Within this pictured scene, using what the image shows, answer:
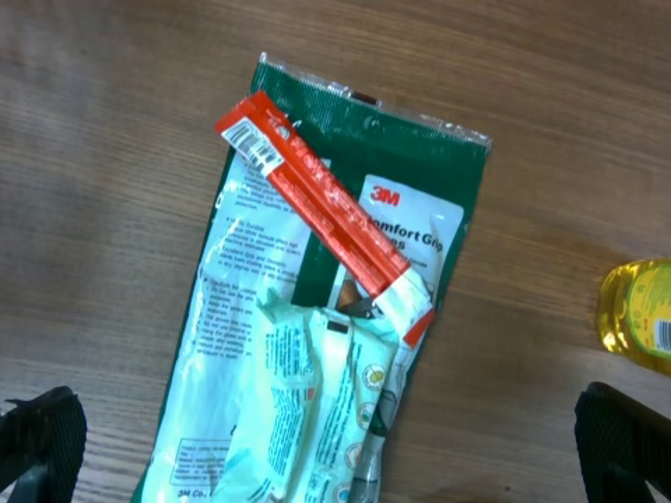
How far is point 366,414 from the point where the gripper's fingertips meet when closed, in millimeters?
130

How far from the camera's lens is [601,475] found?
0.269 ft

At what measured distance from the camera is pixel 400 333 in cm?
23.2

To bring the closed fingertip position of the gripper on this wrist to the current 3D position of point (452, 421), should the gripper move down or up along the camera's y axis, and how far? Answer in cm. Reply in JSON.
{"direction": "down", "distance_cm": 6.6}

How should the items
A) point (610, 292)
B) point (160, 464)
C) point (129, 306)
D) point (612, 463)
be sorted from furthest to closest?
point (610, 292) → point (129, 306) → point (160, 464) → point (612, 463)

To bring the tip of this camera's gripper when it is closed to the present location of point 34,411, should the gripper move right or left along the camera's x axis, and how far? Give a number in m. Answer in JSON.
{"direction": "left", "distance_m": 0.052}

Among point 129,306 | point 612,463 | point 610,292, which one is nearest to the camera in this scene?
point 612,463

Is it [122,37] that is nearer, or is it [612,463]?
[612,463]

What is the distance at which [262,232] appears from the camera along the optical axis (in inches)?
9.50

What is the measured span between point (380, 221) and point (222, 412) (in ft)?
0.421

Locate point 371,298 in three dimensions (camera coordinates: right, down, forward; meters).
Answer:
(0.019, 0.024, 0.237)

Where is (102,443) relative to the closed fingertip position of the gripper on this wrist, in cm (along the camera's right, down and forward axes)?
(-4.8, 0.6, -0.2)

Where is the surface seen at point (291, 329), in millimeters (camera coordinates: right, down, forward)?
(-21, 37, 216)

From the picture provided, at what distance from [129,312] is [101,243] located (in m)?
0.040

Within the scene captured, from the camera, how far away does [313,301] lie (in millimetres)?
245

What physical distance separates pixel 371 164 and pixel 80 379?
19.5 centimetres

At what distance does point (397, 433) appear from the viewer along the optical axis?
10.29 inches

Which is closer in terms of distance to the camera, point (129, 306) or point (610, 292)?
point (129, 306)

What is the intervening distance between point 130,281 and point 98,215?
0.129 feet

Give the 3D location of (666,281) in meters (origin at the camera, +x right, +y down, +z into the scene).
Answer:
(0.174, 0.016, 0.233)

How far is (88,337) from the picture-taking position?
0.800 ft

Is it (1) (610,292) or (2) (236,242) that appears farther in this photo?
(1) (610,292)

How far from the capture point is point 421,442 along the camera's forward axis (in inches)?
10.34

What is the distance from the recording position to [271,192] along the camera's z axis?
0.793 feet

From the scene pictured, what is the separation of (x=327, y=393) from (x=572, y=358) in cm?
15.9

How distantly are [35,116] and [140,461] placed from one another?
19.4 centimetres

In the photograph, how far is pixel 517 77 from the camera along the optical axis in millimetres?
274
